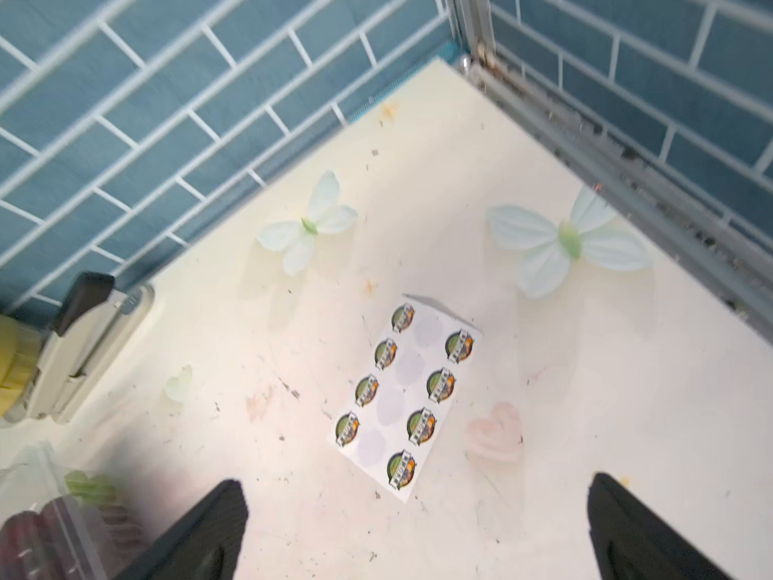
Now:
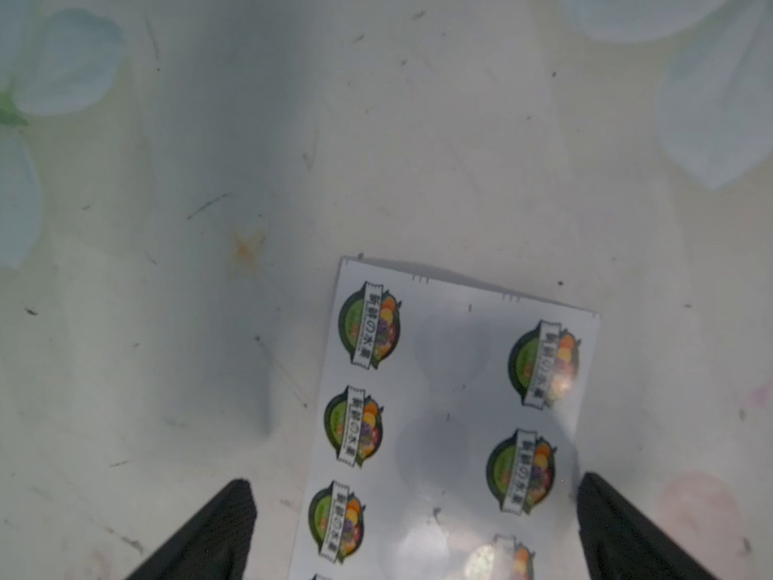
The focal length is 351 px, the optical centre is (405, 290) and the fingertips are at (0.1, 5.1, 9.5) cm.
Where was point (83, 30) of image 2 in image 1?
[346, 211]
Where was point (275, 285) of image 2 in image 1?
[375, 299]
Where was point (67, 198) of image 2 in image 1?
[319, 258]
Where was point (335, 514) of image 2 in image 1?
[367, 387]
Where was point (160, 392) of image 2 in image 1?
[321, 329]
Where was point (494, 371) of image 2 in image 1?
[440, 343]
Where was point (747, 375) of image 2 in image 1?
[532, 367]
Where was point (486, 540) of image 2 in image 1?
[419, 409]
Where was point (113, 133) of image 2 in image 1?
[342, 242]
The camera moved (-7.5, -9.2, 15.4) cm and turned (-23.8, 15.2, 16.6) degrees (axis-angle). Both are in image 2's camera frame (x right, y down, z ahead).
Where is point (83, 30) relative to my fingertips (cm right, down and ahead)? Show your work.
Match in image 1: (346, 211)
Lens distortion: small, but non-square pixels can throw off triangulation
Depth by eye: about 11.9 cm
Right of the camera: about -11.0 cm
Down from the camera: about -8.2 cm
From the fingertips = (right, down, depth) - fingertips = (-11.0, -8.2, 11.9) - (0.1, 5.1, 9.5) = (-11.1, -13.3, 2.4) cm
Would the fingertips close on that exact spot? no
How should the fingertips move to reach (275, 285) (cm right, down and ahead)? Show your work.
Match in image 1: (375, 299)
Lens distortion: small
With the camera's turn undone = (375, 299) rotated by (23.8, -15.2, -16.6) degrees = (252, 168)
Shift in y = 168 - 285 = -117 px
Pixels from centre = 168 - 290 = -122 px
Depth = (focal length * move down - pixels from centre * move ahead) / shift = (351 * (-9.2) - (-122) * 15.4) / (-117) = (-3229.2 - (-1878.8)) / (-117) = -1350.4 / (-117) = 11.5 cm
Right of the camera = (x - centre x) * depth / focal length = (275 - 405) * 11.5 / 351 = -4.3 cm
Down from the camera = (y - centre y) * depth / focal length = (285 - 290) * 11.5 / 351 = -0.2 cm
From the fingertips = (right, down, depth) - fingertips = (-4.3, -0.2, 11.5) - (0.1, 5.1, 9.5) = (-4.4, -5.3, 2.0) cm
Would the fingertips close on that exact spot? no
